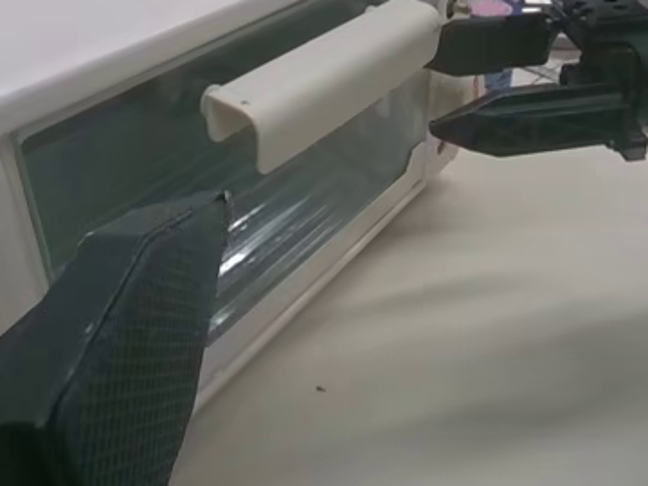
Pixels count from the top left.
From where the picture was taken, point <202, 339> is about 9.5 cm away.
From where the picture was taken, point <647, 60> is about 26.2 cm away.
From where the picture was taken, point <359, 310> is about 36.3 cm away.
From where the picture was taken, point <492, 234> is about 40.8 cm away.
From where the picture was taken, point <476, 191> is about 44.0 cm away.
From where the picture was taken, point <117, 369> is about 7.1 cm away.
